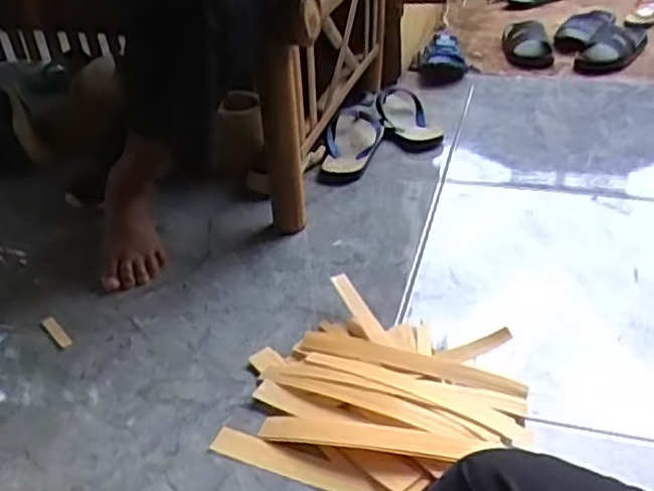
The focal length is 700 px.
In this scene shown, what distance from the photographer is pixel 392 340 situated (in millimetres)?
855

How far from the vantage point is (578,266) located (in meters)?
1.000

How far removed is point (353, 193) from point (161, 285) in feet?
1.252

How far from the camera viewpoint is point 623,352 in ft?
2.855

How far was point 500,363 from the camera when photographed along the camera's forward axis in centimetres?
81.6

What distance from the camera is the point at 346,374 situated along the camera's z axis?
2.656 feet

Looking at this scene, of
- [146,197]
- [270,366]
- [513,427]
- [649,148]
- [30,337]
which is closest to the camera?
[513,427]

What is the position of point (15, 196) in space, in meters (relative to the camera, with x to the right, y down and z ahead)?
(-0.566, -0.089, 1.270)

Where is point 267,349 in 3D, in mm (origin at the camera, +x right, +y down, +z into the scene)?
(-74, 129, 865)

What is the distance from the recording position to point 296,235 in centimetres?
111.1

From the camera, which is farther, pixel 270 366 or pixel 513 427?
pixel 270 366

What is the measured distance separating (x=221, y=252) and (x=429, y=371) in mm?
412

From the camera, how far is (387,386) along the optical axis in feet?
2.573

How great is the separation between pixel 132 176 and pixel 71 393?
38.0cm

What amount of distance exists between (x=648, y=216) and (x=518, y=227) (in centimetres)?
20.3

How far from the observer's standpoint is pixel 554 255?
102.1cm

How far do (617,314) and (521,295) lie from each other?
123 mm

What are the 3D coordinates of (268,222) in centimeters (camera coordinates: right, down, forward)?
(-9.5, -3.7, 113.3)

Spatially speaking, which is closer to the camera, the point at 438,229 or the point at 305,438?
the point at 305,438

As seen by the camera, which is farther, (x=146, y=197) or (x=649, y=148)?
(x=649, y=148)

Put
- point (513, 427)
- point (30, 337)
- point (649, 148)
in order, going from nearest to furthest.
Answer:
1. point (513, 427)
2. point (30, 337)
3. point (649, 148)

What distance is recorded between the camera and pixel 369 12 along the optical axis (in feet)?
4.391

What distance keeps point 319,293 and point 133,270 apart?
0.906 feet
